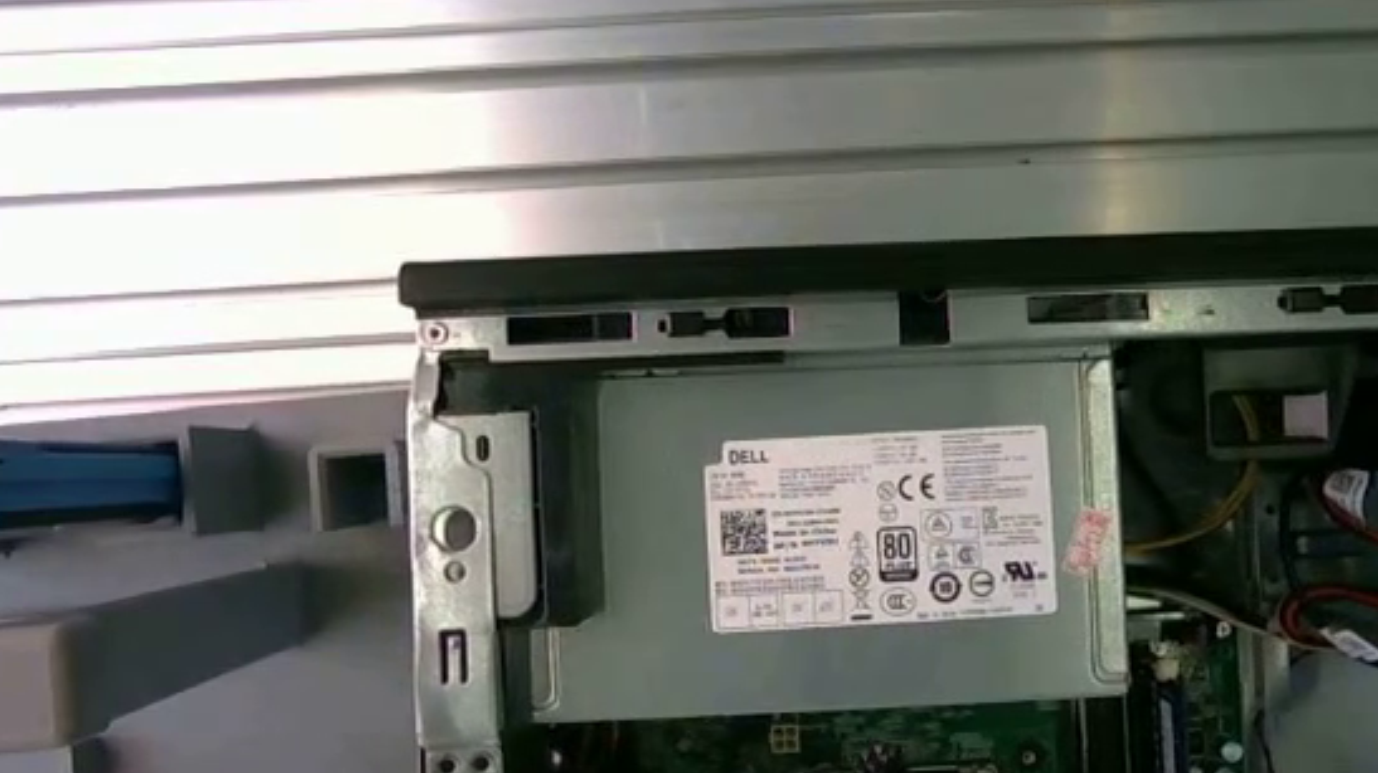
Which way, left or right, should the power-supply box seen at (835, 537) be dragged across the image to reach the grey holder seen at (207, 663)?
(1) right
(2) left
(2) left

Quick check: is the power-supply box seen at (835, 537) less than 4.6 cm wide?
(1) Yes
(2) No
(2) No

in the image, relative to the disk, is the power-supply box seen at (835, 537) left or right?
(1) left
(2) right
(2) right

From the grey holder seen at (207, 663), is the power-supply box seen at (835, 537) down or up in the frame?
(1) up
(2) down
(1) up

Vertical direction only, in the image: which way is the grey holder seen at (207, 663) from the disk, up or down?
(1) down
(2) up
(1) down

